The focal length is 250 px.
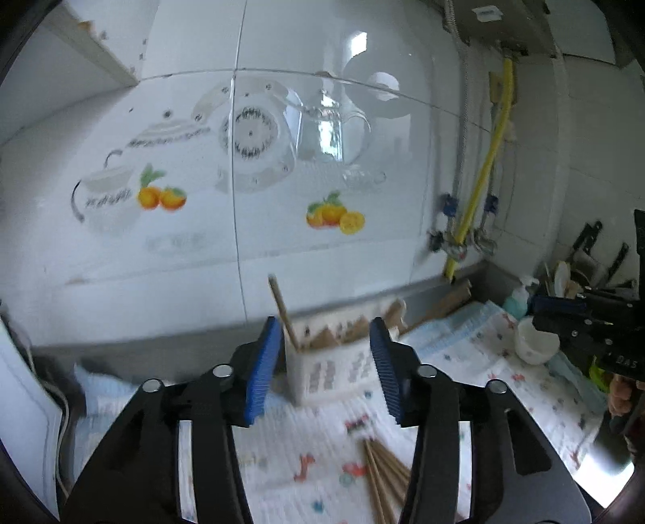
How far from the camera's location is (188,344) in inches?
12.40

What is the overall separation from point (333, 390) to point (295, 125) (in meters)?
0.376

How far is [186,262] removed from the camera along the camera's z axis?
292 millimetres

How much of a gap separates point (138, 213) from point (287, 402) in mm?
350

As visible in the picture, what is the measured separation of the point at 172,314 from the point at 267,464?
252mm

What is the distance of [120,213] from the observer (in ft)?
0.744

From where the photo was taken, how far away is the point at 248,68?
0.226 m

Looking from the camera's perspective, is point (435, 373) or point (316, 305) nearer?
point (435, 373)

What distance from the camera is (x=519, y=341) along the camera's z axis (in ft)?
1.322

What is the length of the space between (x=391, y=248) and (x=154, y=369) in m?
0.458

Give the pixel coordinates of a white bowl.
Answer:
(536, 342)

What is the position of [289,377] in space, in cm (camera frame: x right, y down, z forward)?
(-5.2, 17.4, 34.0)

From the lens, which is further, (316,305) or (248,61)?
(316,305)

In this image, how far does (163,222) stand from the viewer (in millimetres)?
259

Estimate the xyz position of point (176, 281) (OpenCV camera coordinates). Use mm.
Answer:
(-201, 28, 295)

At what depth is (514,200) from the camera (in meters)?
0.504

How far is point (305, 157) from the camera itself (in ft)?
1.010

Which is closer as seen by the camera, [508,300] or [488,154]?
[488,154]

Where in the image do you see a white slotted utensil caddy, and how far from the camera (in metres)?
(330, 373), 0.312 metres

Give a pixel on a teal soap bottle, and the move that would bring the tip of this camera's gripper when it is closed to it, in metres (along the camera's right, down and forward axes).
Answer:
(518, 298), offset (0.474, 0.058, 0.337)
